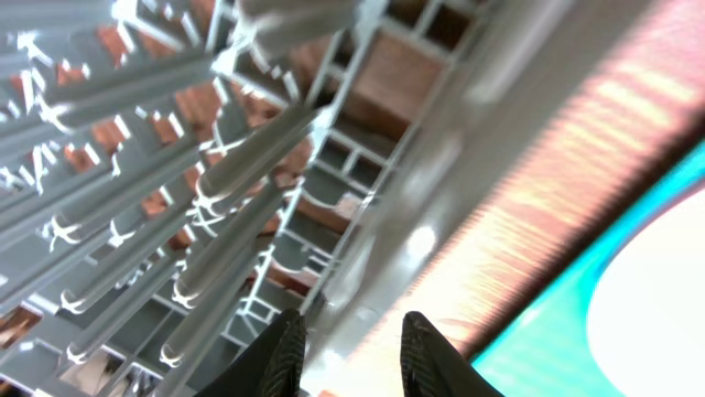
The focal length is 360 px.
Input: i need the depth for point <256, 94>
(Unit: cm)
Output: Somewhere near 17.8 centimetres.
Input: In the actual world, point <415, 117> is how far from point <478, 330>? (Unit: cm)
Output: I get 15.0 centimetres.
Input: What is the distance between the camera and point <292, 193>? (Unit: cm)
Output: Somewhere near 20.2 centimetres.
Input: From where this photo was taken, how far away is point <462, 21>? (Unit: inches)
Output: It's about 5.6 inches away.
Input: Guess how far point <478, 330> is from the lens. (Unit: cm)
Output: Somewhere near 23.4 centimetres.
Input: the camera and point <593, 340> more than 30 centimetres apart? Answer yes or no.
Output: No.
